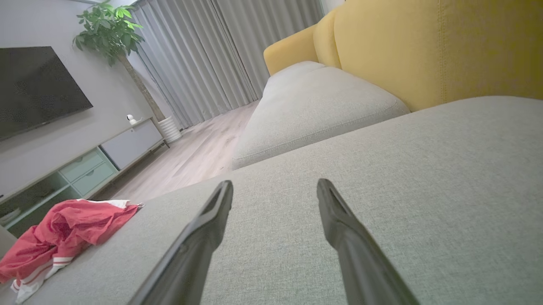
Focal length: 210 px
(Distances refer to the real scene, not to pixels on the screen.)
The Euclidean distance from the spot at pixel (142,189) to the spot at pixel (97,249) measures 171 centimetres.
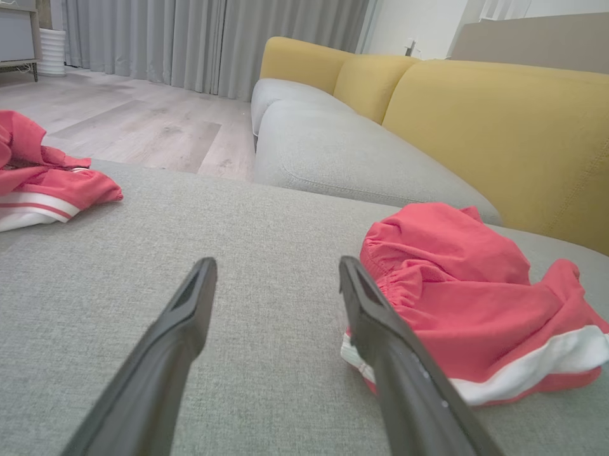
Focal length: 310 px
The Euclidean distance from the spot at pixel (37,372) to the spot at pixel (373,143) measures 93 centimetres.
